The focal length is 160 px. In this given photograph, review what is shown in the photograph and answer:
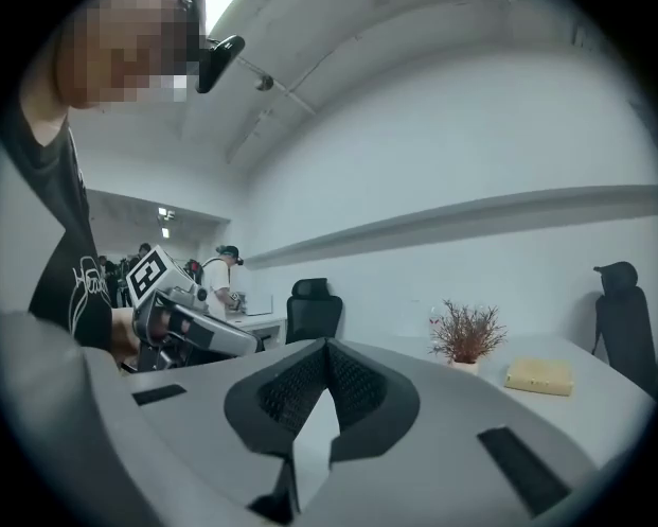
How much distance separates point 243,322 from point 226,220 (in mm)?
1799

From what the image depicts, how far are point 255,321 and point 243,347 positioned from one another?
1.46 m

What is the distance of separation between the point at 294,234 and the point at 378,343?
114.0 cm

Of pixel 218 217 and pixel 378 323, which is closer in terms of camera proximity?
pixel 378 323

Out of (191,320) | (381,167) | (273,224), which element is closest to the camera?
(191,320)

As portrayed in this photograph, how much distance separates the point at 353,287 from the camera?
118.2cm

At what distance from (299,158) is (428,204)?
4.661 ft

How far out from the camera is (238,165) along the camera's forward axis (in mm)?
2295

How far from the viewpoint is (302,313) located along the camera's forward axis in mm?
1319

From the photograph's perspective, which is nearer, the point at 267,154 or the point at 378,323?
the point at 378,323

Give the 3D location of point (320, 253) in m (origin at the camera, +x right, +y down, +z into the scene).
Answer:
(-0.075, -0.085, 1.411)

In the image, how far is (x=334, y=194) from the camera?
1.19 metres

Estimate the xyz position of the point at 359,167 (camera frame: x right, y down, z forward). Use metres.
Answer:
(0.225, -0.705, 1.058)

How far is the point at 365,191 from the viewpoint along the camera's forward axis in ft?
3.35

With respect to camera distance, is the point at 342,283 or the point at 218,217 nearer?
the point at 342,283

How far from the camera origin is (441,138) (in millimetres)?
702

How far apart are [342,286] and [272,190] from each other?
1464mm

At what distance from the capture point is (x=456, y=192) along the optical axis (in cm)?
66.8

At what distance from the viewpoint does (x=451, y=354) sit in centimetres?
41.4

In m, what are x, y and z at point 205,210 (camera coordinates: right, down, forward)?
(-1.855, -0.795, 1.982)

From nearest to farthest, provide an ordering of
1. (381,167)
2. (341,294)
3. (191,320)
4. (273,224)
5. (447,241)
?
(191,320)
(447,241)
(381,167)
(341,294)
(273,224)

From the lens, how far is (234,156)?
2.01 m

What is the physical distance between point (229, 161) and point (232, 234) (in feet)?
4.08
